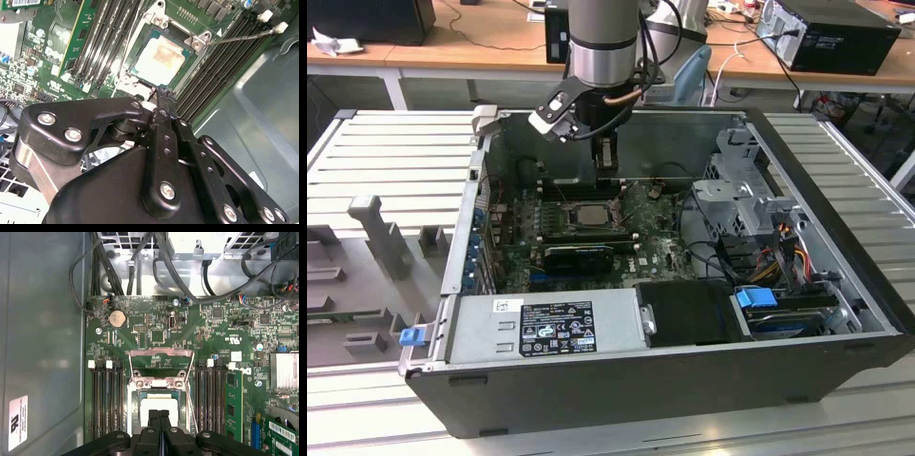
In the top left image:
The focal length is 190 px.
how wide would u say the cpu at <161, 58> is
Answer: 4.3 centimeters
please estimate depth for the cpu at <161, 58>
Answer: 19.4 centimeters
